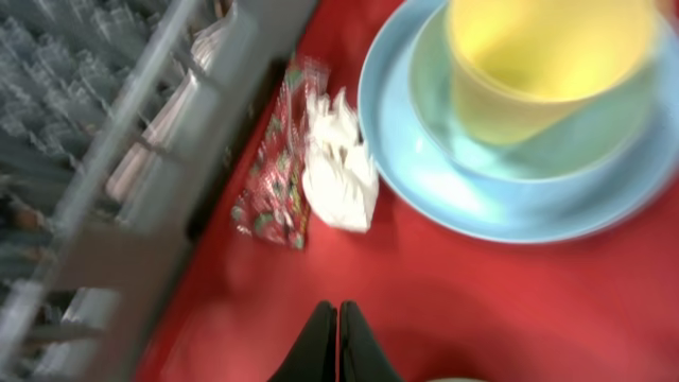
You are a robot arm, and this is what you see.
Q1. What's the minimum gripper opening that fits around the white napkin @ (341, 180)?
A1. approximately 4.1 cm

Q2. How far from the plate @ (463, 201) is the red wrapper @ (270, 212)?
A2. approximately 12.7 cm

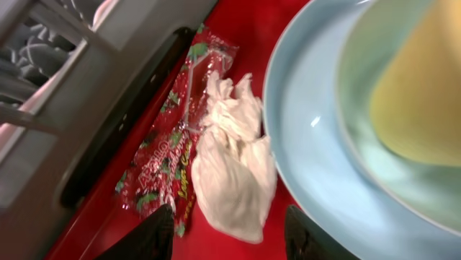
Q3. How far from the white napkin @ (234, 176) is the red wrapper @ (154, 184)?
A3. approximately 6.4 cm

